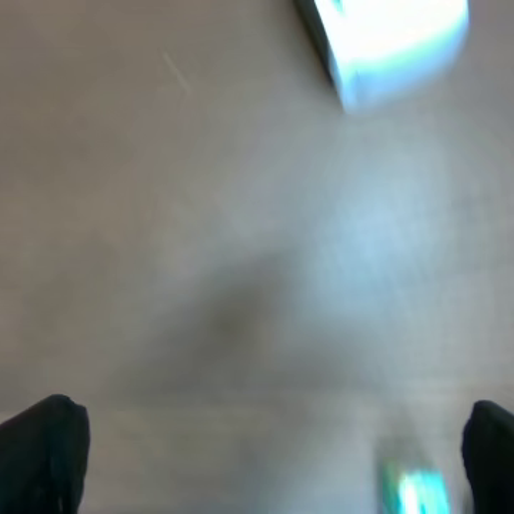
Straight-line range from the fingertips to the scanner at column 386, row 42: 0.25 m.
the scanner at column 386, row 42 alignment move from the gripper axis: Right 0.07 m / up 0.07 m.
